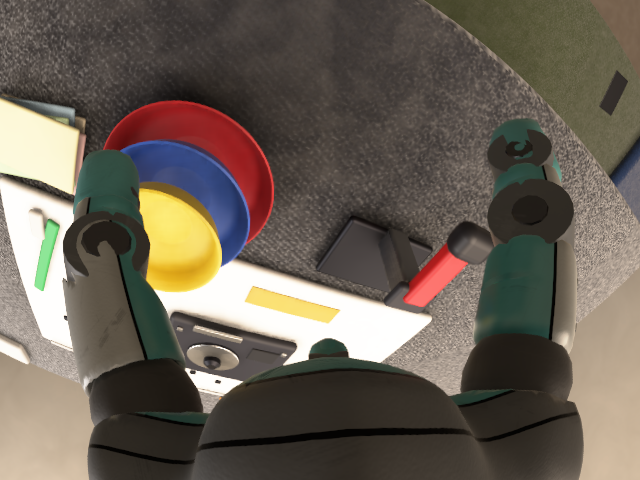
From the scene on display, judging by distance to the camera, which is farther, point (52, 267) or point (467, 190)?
point (52, 267)

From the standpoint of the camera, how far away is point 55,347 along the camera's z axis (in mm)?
619

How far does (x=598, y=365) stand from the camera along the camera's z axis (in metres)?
1.453

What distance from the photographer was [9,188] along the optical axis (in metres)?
0.308

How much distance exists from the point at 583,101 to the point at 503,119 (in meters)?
1.143

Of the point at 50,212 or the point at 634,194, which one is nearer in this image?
the point at 50,212

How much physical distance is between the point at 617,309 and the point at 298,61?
230.9 centimetres

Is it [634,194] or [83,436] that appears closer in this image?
[634,194]

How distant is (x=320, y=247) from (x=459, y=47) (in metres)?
0.289

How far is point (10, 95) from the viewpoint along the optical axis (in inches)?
9.52

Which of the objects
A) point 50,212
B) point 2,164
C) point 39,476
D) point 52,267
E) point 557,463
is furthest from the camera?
point 39,476

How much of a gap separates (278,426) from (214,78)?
0.317m

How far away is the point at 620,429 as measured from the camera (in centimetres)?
113.0

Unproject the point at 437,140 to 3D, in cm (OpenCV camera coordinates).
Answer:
(12.7, -10.8, 33.2)

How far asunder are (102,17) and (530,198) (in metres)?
0.361

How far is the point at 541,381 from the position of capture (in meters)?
0.046

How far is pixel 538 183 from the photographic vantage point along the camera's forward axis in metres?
0.071

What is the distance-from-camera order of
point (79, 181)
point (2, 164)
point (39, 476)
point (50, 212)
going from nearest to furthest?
point (79, 181) → point (2, 164) → point (50, 212) → point (39, 476)

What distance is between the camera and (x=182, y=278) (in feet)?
0.926

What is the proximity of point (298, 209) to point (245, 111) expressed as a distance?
0.132 m

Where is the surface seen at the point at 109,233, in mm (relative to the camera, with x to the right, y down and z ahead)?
(-51, -2, 69)

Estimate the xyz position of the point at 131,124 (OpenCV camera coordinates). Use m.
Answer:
(-0.179, -0.110, 0.266)

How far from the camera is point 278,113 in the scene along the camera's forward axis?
0.307 m
